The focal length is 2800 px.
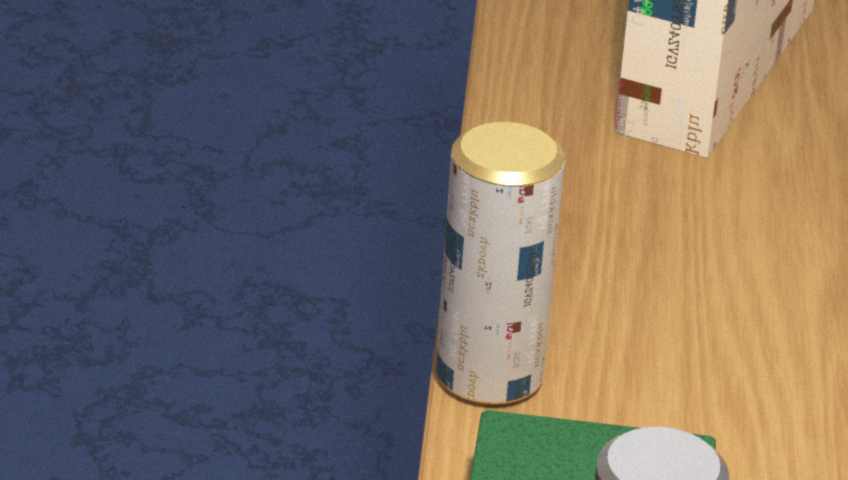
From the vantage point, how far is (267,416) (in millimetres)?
2416

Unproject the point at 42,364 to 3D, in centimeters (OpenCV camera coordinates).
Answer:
(-33.5, 10.9, 246.1)

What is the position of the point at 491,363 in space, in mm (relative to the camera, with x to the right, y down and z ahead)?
(32, 59, 1345)

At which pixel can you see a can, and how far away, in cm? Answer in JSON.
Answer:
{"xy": [499, 262], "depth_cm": 131.3}

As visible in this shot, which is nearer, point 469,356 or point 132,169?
point 469,356

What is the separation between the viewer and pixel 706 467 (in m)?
1.11

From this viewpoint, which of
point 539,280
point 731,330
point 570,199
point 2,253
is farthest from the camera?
point 2,253

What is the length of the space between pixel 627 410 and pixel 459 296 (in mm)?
105

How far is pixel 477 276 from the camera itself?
132.0 cm

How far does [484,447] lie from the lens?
127.4 centimetres

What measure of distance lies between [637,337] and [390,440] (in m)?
1.00

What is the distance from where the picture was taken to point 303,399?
2.44 metres

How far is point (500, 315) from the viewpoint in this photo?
1330mm

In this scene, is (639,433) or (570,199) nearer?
(639,433)

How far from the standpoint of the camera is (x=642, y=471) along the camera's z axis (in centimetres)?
111.0

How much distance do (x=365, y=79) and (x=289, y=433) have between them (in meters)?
0.61

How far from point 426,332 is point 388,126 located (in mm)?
357

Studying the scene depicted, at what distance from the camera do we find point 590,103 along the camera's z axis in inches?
63.41
